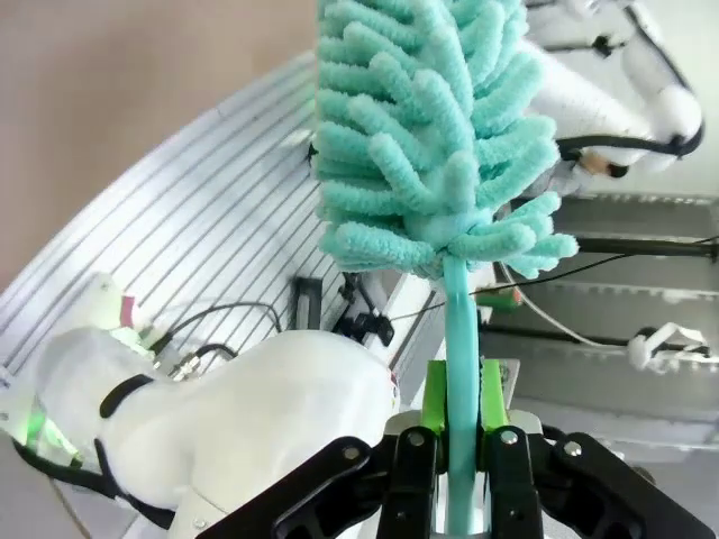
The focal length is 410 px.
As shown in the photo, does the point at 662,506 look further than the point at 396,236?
No

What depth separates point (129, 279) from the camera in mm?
462

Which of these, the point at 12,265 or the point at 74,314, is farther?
the point at 74,314

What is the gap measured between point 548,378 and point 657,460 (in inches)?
38.10

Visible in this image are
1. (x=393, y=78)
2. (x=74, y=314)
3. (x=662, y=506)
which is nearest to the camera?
(x=662, y=506)

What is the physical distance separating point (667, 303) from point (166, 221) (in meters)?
3.178

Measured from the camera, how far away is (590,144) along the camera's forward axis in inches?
22.14

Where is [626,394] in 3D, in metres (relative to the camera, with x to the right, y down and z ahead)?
(1.729, 0.774, 2.182)

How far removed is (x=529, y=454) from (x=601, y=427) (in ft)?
8.734

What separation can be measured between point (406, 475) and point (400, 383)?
79.0 cm

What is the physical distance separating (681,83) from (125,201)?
3.081ft

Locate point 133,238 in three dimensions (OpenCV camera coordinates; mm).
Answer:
(-291, -47, 464)

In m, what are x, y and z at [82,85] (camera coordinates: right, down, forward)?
(-0.245, -0.167, 0.271)

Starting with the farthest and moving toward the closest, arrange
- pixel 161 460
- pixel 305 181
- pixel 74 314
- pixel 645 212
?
pixel 645 212, pixel 305 181, pixel 74 314, pixel 161 460

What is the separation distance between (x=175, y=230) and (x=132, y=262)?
0.264ft

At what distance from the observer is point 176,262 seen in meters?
0.524

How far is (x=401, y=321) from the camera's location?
85.3 centimetres

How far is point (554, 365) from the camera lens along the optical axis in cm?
255.4

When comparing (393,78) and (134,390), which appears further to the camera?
(134,390)

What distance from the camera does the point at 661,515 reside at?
0.200 ft

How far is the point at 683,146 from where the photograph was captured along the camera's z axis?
52.3 centimetres

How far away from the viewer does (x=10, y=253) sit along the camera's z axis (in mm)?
237

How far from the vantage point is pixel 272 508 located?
3.06 inches
